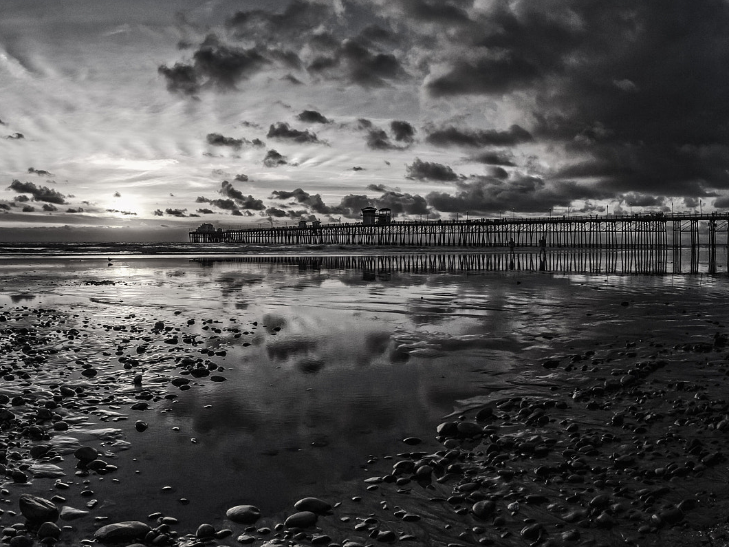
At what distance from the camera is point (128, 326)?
46.4ft

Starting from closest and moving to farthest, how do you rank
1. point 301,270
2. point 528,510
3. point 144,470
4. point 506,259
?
1. point 528,510
2. point 144,470
3. point 301,270
4. point 506,259

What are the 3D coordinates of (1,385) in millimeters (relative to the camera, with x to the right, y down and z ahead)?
(-6021, 1856, 8833)

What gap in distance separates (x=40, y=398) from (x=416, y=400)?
18.9ft

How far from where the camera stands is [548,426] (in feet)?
22.3

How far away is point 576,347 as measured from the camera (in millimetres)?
11197

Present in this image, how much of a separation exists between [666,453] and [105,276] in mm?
32200

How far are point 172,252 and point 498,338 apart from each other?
73752 millimetres

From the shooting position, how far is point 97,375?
31.1 ft

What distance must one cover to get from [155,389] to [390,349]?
477 centimetres

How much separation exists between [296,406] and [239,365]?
9.32 feet

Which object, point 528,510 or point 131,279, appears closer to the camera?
point 528,510

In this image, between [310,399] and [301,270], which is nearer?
[310,399]

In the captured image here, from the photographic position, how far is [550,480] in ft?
17.7

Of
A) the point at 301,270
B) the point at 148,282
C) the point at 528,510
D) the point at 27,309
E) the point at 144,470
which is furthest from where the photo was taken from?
the point at 301,270

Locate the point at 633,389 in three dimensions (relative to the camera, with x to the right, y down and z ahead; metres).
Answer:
(4.23, 1.83, 8.16)

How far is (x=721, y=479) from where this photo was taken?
5136 mm

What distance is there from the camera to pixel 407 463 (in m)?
5.78

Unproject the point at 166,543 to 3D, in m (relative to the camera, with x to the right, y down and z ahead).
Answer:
(-1.64, 2.23, 4.44)

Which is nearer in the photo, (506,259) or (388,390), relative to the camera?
(388,390)

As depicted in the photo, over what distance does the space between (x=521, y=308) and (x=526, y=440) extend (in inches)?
448

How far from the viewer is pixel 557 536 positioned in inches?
175

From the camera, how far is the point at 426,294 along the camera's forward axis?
21.9 metres
